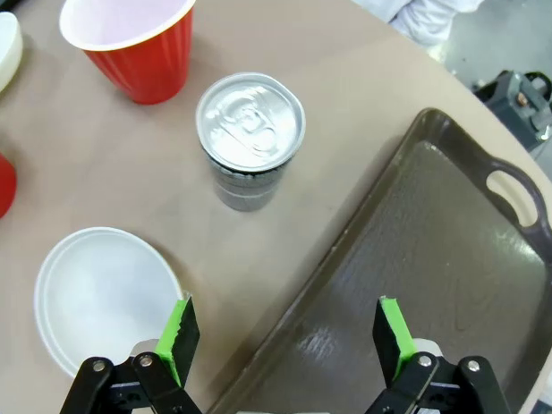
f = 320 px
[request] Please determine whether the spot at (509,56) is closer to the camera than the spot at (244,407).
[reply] nope
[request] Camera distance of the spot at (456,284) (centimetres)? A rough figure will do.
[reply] Somewhere near 26 cm.
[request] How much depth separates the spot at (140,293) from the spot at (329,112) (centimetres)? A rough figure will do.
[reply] About 5 cm.
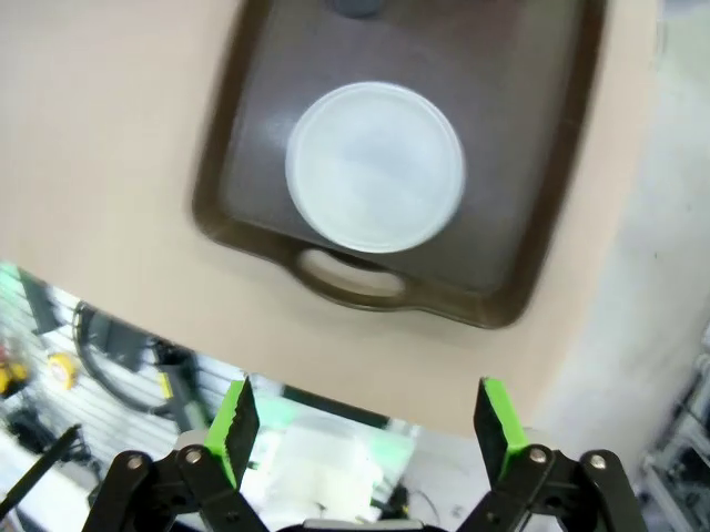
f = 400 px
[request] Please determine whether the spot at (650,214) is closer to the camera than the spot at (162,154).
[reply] nope
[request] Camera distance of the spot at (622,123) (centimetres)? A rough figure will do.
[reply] Somewhere near 28 cm.
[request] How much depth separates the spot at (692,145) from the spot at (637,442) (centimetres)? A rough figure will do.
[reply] About 32 cm.
